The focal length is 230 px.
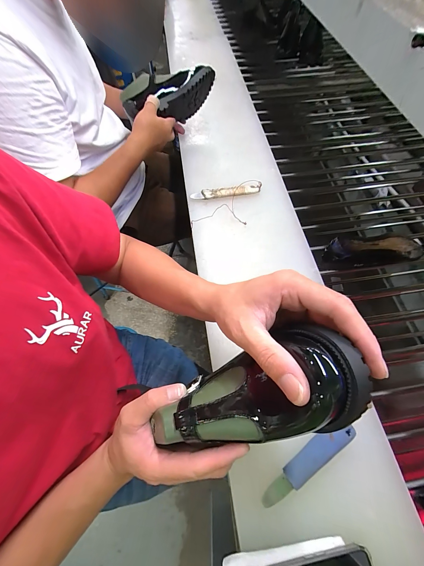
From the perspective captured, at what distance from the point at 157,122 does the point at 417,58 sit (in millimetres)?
430

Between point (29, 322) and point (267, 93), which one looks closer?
point (29, 322)

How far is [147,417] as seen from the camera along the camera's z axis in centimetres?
25.0

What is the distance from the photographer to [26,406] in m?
0.22

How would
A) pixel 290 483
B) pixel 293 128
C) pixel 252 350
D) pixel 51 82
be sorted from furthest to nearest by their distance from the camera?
1. pixel 293 128
2. pixel 51 82
3. pixel 290 483
4. pixel 252 350

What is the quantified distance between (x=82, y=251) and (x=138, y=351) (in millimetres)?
269

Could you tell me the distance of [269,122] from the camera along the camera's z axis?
30.25 inches

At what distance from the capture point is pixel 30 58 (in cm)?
32.2

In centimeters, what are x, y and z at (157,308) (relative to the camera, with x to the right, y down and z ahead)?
(-29.1, 13.5, 122.5)

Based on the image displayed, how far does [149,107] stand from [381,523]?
0.79m

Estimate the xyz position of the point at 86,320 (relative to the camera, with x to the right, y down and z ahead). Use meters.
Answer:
(-0.149, 0.044, 0.275)

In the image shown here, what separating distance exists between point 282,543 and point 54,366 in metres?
0.35

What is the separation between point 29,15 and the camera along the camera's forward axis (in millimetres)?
342

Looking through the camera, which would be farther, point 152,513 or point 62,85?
point 152,513

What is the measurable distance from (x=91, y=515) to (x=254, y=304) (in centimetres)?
31.4

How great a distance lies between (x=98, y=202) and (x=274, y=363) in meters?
0.33

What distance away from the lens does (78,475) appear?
0.27 meters

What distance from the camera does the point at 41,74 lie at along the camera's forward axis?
33.8cm

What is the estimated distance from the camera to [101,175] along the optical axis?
47.4 cm

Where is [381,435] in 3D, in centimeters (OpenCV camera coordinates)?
(25.1, 22.6, 34.2)

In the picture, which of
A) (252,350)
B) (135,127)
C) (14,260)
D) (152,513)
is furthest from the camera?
(152,513)

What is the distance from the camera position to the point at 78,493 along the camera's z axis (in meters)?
0.26
